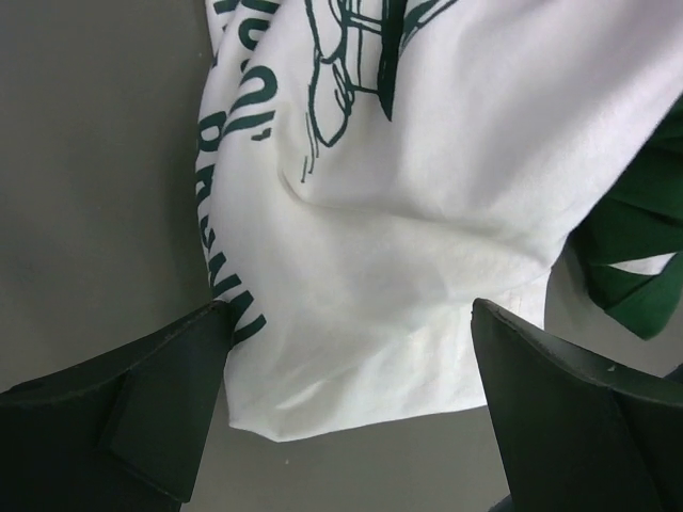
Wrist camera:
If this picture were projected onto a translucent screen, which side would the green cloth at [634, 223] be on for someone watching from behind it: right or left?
left
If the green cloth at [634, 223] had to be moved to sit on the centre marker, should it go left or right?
left
